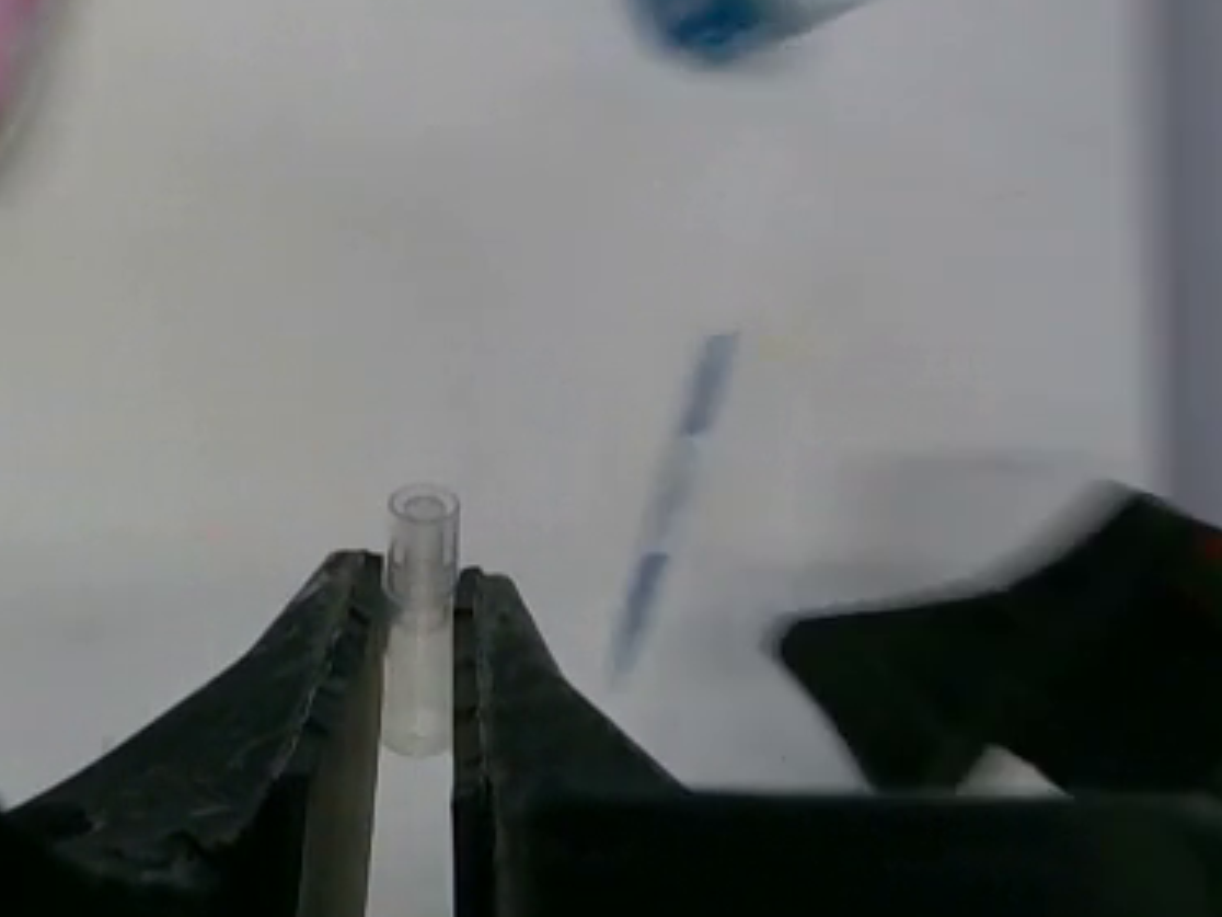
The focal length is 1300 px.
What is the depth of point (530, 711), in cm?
9.9
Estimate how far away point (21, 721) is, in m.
0.361
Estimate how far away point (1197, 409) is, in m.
0.694
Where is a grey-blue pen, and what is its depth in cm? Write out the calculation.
Pixel: (714, 359)
Edge pixels: (615, 678), (723, 333)
Size in pixels = √((723 − 615)² + (678 − 333)²) = 362 px
Physical size ≈ 14.1 cm
Distance from the camera = focal length × physical size / size in pixels = 1300 × 14.1 / 362 = 50.6 cm
